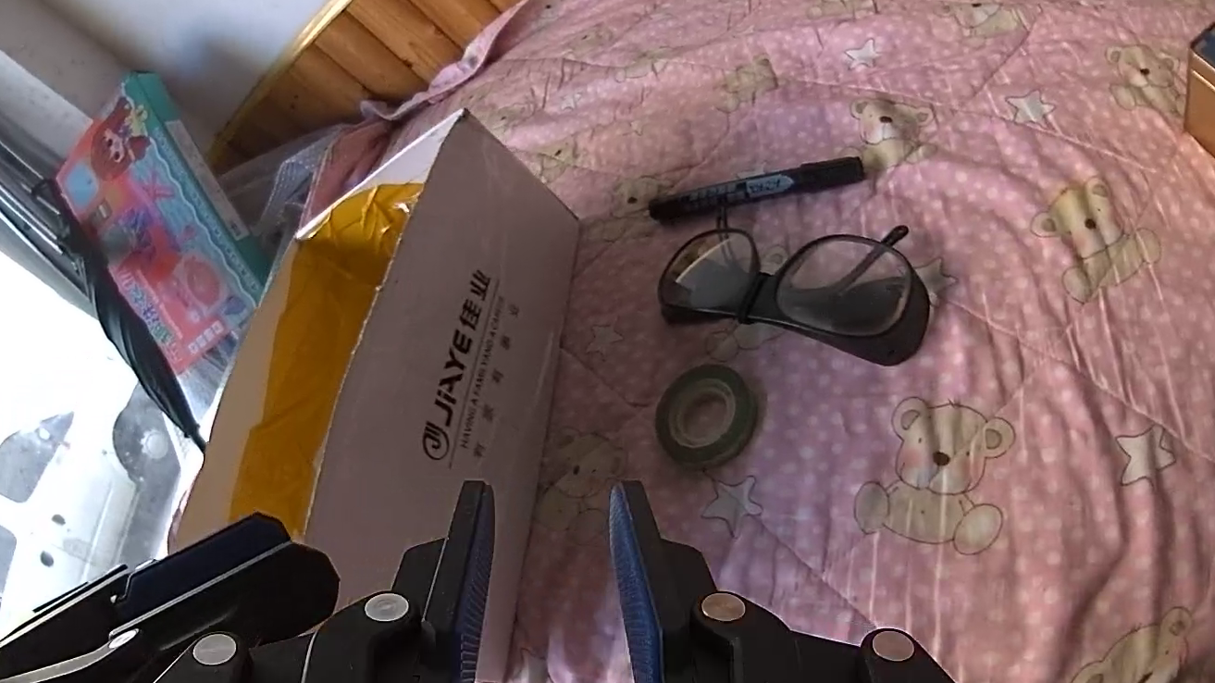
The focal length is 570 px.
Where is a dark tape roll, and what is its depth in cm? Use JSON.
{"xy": [710, 415], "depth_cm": 24.8}
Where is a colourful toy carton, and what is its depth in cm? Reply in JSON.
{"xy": [161, 219], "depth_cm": 78.5}
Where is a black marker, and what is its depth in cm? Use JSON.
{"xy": [757, 189], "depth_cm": 28.8}
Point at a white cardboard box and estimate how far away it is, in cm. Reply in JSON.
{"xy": [477, 329], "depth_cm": 29.0}
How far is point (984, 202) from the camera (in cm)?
19.9
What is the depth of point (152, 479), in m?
3.421
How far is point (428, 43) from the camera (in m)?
0.712
